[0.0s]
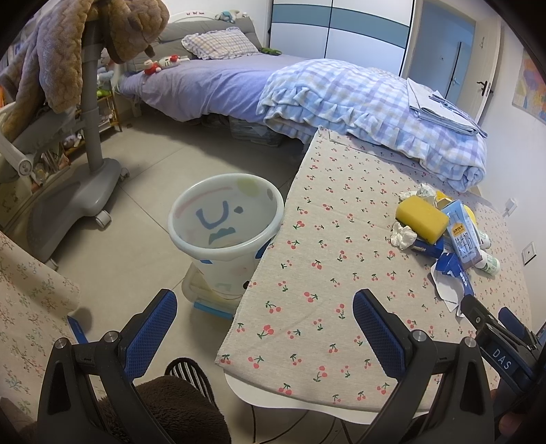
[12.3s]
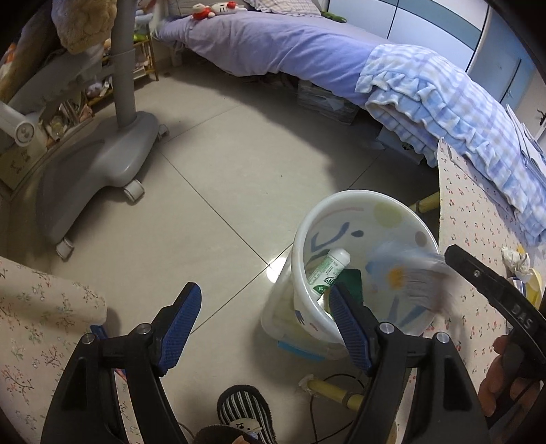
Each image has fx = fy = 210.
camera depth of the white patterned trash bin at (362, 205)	10.0 inches
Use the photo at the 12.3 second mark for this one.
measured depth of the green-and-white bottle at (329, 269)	12.3 inches
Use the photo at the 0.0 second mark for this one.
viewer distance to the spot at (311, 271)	10.0 inches
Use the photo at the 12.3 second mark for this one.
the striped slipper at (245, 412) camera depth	11.4 inches
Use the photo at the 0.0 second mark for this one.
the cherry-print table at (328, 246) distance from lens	11.1 inches
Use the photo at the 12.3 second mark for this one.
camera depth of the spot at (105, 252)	17.9 inches
